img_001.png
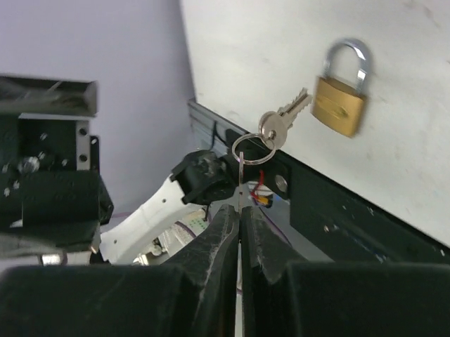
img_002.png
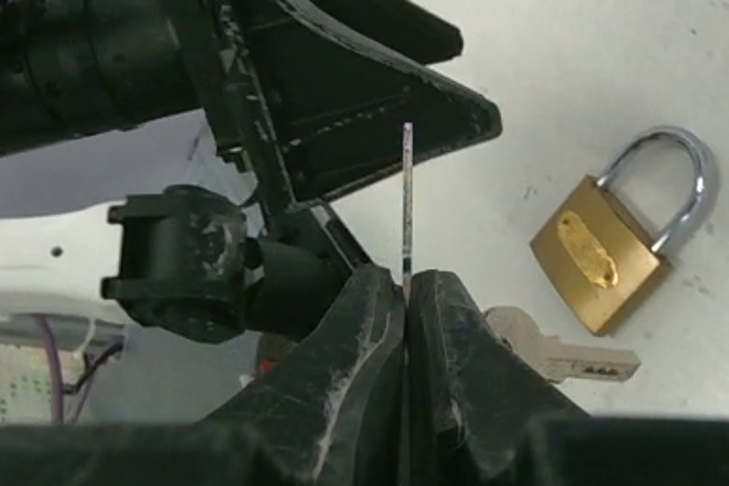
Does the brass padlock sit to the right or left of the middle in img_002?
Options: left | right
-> right
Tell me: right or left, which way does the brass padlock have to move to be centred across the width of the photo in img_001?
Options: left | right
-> left
